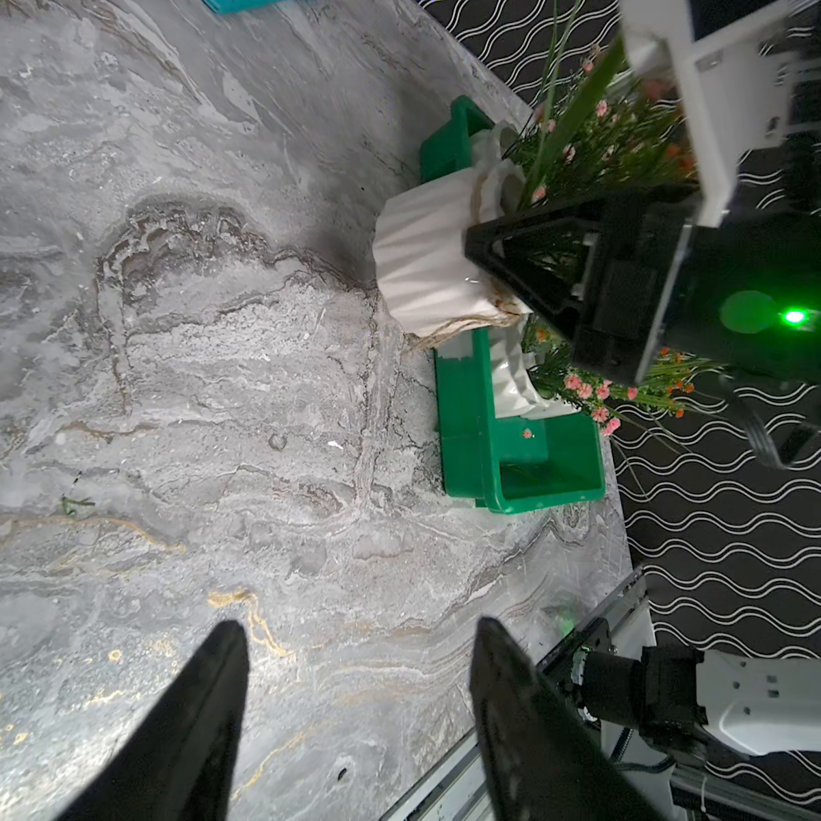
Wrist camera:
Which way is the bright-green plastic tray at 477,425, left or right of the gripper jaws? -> Right, as far as I can tell.
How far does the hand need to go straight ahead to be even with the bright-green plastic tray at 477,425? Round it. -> Still 28cm.
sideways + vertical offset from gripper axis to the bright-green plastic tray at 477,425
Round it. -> The gripper should go 10cm to the right and 12cm down.
